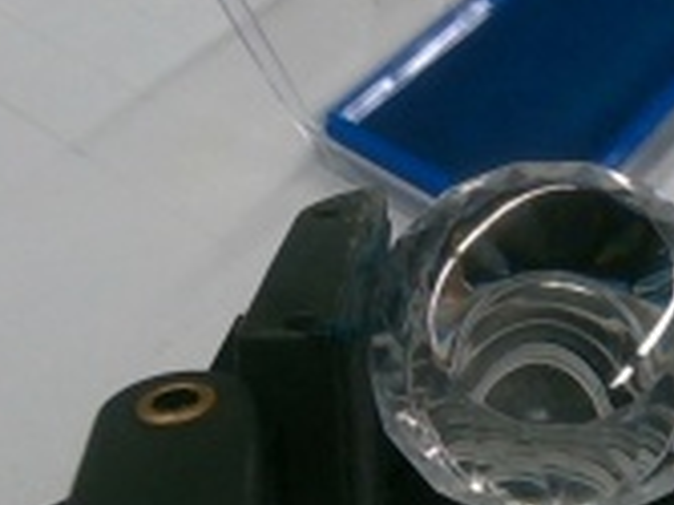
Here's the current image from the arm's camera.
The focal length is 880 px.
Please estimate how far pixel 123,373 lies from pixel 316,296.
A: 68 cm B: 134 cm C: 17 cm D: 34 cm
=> C: 17 cm
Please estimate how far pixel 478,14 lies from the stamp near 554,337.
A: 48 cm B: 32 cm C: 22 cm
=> C: 22 cm
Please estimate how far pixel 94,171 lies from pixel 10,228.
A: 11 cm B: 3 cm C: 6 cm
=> B: 3 cm
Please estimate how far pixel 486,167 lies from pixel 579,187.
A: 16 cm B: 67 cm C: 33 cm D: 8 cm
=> A: 16 cm
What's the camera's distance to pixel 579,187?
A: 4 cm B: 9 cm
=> B: 9 cm
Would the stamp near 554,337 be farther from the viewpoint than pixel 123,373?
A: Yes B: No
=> B: No
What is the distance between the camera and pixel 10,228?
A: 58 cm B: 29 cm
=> B: 29 cm
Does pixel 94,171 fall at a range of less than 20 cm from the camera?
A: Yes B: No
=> B: No
